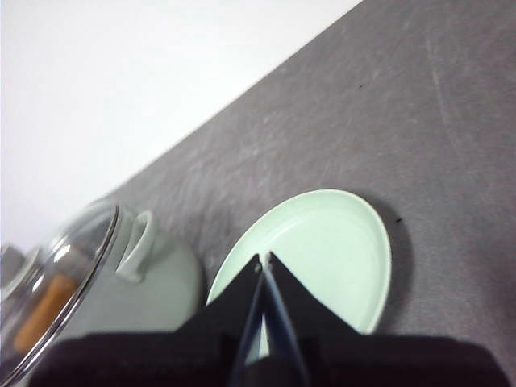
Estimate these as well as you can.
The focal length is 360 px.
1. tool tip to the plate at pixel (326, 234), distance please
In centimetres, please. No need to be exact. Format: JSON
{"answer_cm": 23}
